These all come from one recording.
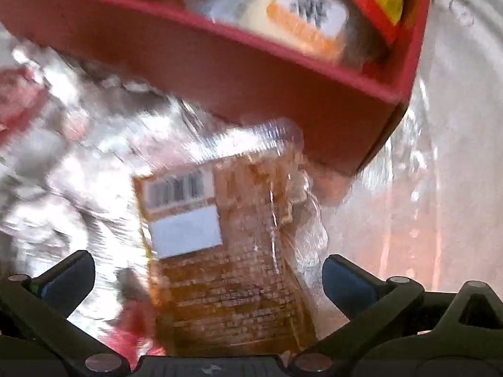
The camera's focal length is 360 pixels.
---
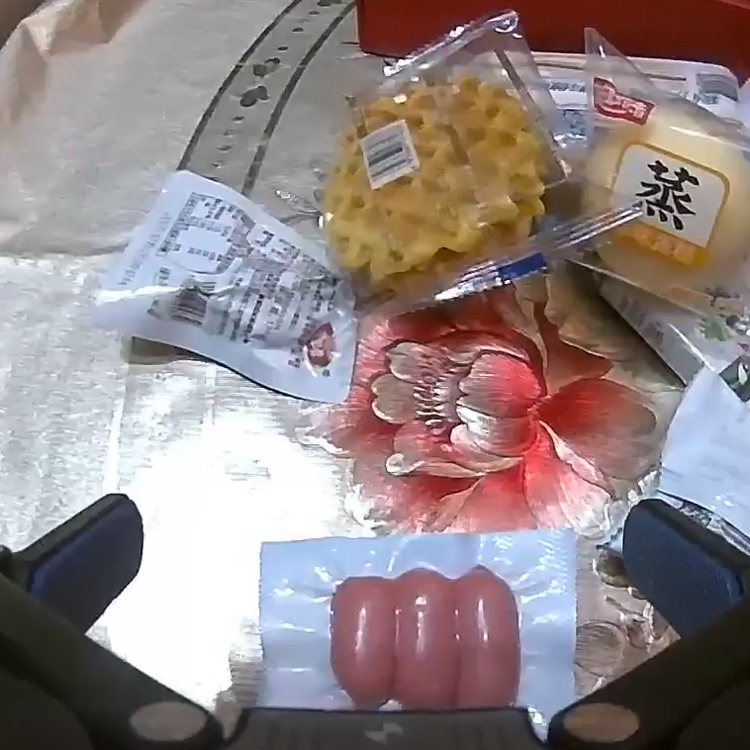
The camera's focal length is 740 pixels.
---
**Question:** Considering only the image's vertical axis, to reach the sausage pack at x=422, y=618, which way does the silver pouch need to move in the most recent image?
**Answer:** Down.

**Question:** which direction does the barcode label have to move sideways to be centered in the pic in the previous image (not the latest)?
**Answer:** Right.

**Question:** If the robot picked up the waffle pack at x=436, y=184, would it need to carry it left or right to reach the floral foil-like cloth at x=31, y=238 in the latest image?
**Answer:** Left.

